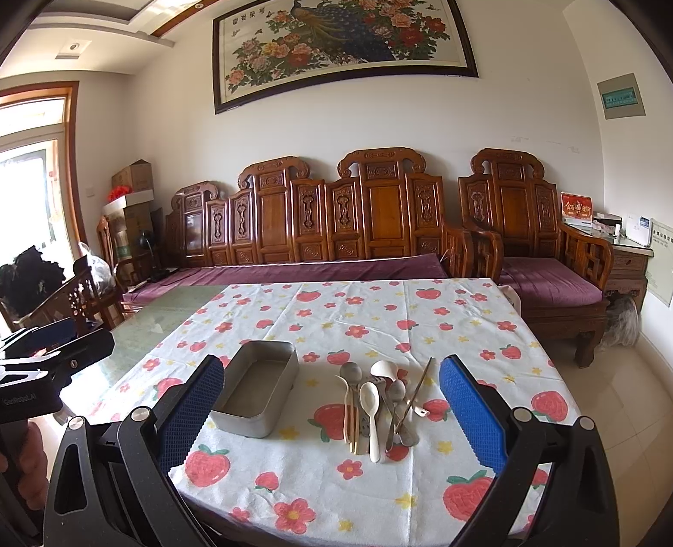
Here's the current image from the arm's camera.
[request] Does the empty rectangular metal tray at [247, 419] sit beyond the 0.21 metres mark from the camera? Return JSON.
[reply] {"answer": true}
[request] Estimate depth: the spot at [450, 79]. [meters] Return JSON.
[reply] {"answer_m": 1.20}
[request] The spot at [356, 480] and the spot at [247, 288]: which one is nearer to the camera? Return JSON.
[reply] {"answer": "spot at [356, 480]"}
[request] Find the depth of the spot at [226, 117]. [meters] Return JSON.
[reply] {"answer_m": 1.57}
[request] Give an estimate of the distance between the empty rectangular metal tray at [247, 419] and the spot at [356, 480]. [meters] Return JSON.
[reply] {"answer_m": 0.18}
